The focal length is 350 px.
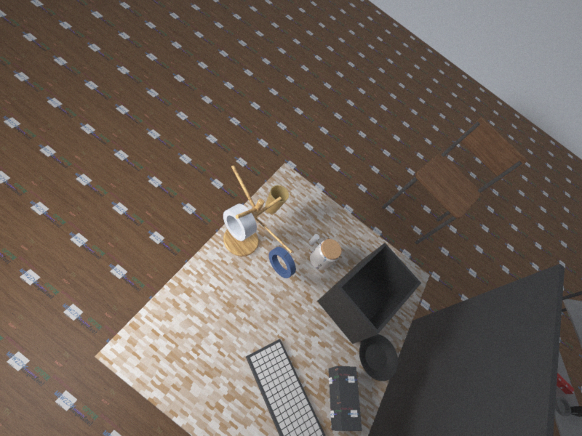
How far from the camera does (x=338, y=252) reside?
130.8 centimetres

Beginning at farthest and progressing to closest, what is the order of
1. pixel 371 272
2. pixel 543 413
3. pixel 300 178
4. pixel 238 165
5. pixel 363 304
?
1. pixel 238 165
2. pixel 300 178
3. pixel 371 272
4. pixel 363 304
5. pixel 543 413

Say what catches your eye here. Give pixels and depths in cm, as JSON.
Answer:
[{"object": "plate", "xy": [378, 357], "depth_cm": 127.8}, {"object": "jar", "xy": [325, 254], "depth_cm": 128.4}]

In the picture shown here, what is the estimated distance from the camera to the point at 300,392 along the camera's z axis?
1112mm

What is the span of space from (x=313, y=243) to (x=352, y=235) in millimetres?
214

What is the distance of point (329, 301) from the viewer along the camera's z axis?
125.1cm

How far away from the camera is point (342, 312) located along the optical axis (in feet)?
4.009

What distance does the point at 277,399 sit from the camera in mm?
1079

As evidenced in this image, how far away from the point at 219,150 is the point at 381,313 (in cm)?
173.5

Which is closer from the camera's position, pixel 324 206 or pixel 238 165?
pixel 324 206

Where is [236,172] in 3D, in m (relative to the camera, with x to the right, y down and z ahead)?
(-0.174, -0.146, 1.117)

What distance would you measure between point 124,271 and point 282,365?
1.190m

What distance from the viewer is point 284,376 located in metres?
1.120

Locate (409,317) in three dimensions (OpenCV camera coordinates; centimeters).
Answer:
(48.2, 40.5, 141.6)

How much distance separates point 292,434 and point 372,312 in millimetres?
532

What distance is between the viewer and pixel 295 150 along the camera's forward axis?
9.196 ft

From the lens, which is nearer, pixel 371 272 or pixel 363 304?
pixel 363 304

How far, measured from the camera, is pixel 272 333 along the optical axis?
1.190 metres
